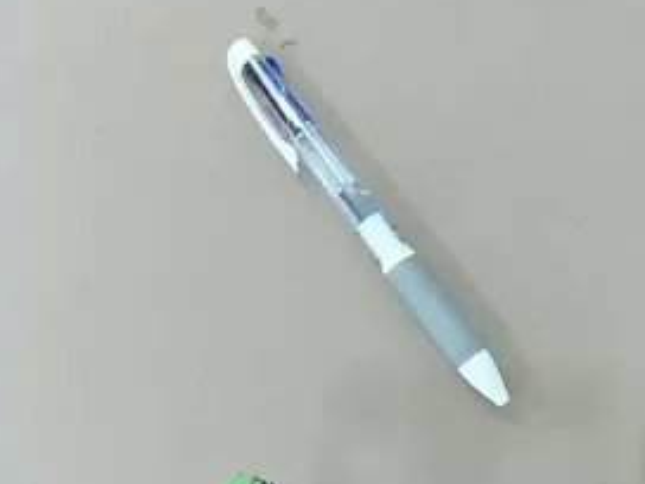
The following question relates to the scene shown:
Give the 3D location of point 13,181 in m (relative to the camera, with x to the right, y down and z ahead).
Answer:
(-0.117, -0.022, 0.311)

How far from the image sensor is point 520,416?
0.240m

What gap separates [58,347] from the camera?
0.970 ft

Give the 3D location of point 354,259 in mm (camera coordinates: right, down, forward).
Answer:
(10, 5, 262)

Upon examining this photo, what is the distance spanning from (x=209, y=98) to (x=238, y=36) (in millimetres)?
23

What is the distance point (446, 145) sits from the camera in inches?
10.11

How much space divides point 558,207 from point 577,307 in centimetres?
3.0

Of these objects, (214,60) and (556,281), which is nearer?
(556,281)

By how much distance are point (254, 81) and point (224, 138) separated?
0.022m

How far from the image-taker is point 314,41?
27.6 cm

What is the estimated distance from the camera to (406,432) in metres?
0.251

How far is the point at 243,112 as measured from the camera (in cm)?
28.1

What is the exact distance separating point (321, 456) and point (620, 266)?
0.350ft

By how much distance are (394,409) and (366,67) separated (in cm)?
10.6

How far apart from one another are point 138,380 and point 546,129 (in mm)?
155

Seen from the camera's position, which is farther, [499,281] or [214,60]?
[214,60]

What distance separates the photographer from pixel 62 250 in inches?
11.79

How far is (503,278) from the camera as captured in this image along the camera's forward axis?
0.246 meters

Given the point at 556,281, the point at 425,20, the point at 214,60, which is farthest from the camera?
the point at 214,60

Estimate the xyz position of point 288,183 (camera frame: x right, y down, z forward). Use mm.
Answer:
(-11, -18, 273)

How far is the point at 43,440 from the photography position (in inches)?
11.57

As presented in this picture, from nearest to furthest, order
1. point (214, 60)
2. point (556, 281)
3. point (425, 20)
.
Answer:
point (556, 281) < point (425, 20) < point (214, 60)
